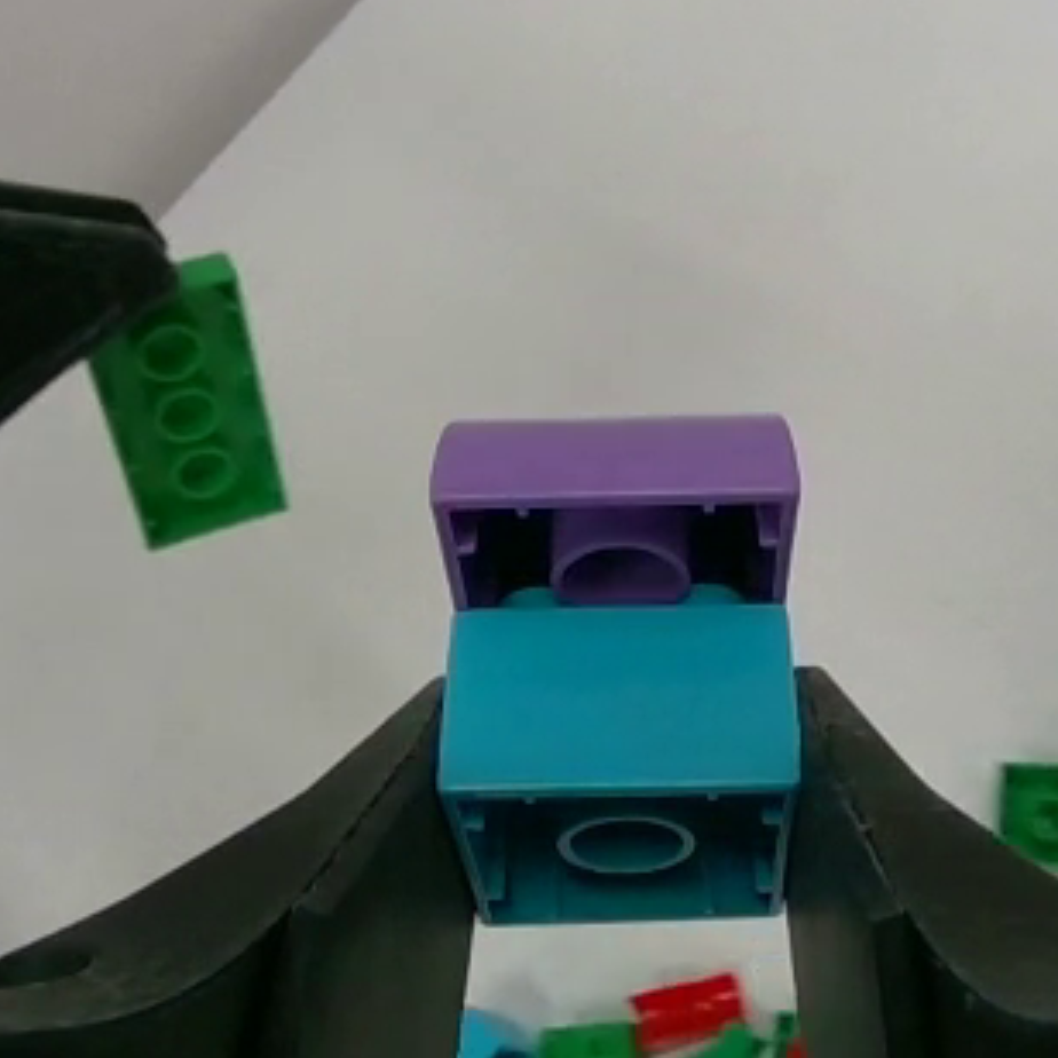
Rejecting the object shown higher in the frame, which of the green lego at (176, 376) or the teal lego at (620, 740) would be chosen? the teal lego
Someone behind the camera is looking at the green lego at (176, 376). Which way should they turn their head to see the green brick at (1056, 808), left or right? right
To widen the gap between the green lego at (176, 376) and the teal lego at (620, 740) by nudging only the teal lego at (620, 740), which side of the teal lego at (620, 740) do you touch, right or left, in the camera's view? left
Pulled directly away from the camera, would the green lego at (176, 376) lead the way ahead of the teal lego at (620, 740)? yes
Suppose the purple lego at (602, 513) stays put and the green brick at (1056, 808) is blown toward it. Would the green brick at (1056, 808) drift to the right in the photo? no
If a robot cleared objects in order of distance from the camera, farthest first, would the green brick at (1056, 808) be cleared before the green lego at (176, 376)? yes
